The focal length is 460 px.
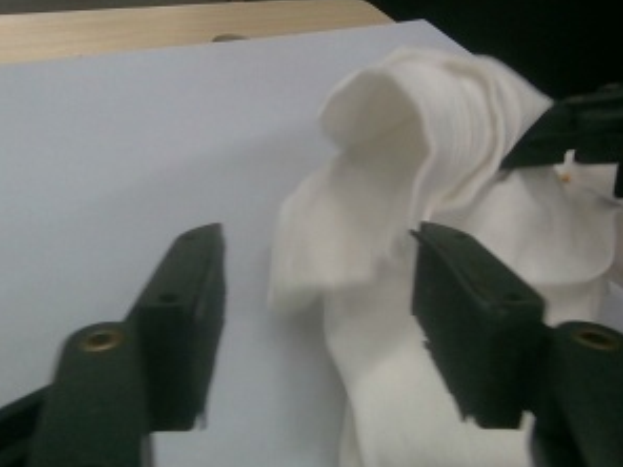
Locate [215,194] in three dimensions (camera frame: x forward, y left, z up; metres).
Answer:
(0.262, 0.056, 0.023)

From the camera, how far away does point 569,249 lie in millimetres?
209

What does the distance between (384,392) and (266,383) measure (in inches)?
1.99

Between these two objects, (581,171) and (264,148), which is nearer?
(581,171)

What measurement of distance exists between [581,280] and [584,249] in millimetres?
14

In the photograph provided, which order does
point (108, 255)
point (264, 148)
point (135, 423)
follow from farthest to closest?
point (264, 148), point (108, 255), point (135, 423)

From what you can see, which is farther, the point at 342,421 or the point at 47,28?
the point at 47,28

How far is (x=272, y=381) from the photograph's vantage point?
201 millimetres

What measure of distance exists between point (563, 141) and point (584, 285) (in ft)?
0.21

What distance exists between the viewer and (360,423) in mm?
183

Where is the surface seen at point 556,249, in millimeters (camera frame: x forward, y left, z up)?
(207, -106, -7)

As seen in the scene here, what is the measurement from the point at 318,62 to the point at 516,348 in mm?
370

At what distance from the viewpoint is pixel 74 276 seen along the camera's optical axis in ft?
0.66

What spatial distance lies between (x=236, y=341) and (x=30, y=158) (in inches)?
5.95

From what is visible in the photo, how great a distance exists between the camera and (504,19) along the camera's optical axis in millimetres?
604

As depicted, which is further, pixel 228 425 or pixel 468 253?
pixel 228 425

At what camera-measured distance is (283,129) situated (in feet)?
1.05

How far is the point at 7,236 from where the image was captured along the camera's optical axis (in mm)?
203

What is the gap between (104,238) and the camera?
0.22 m

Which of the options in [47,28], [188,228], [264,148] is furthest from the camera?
[47,28]

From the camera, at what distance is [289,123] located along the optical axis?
329 mm

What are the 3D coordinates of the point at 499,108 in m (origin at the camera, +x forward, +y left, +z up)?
(0.193, -0.077, 0.051)

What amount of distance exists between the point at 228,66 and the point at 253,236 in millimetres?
172
